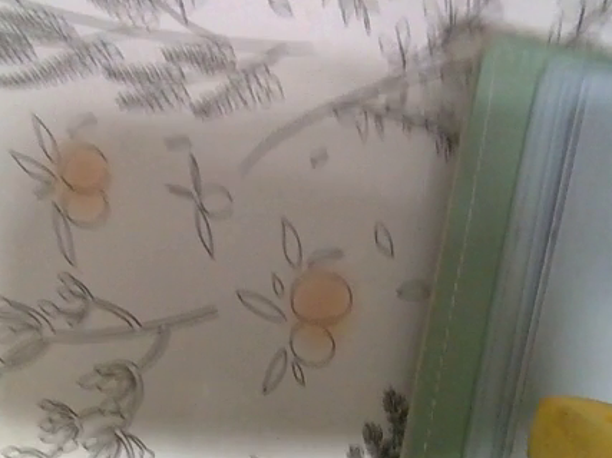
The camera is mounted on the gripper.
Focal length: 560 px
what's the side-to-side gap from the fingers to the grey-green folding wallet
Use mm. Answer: right: 62
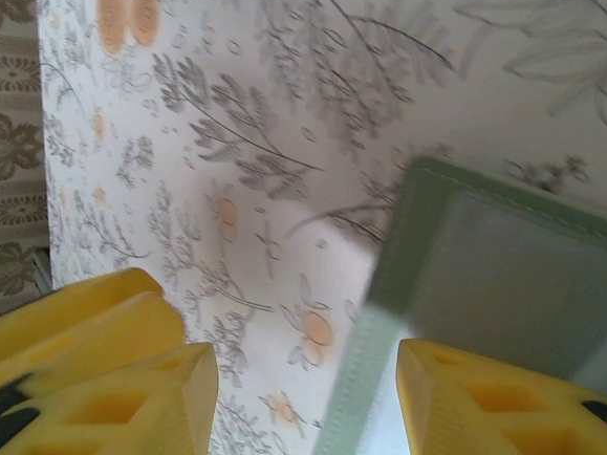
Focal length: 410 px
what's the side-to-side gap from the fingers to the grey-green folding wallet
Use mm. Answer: right: 38
